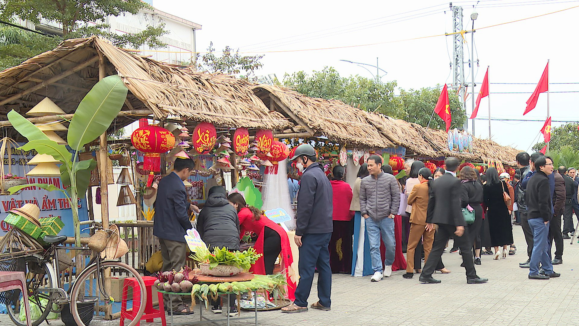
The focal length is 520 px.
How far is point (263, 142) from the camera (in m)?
8.523
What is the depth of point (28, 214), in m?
5.887
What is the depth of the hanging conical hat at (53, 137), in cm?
668.8
